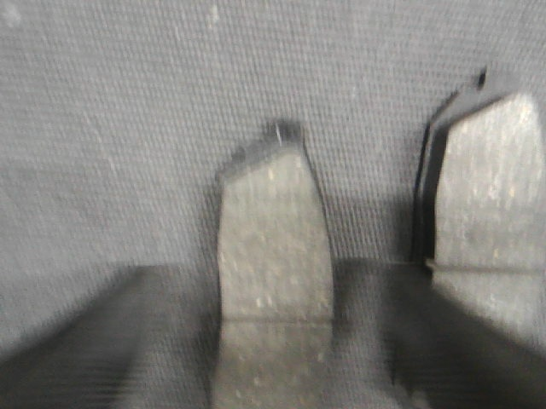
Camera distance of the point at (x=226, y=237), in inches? 4.9 inches
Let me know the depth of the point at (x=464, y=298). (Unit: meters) 0.128 meters
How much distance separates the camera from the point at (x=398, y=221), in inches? 5.4 inches
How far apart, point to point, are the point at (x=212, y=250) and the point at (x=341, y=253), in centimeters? 4.2 centimeters
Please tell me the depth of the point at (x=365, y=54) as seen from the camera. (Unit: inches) 5.1 inches
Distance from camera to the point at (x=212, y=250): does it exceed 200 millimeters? no
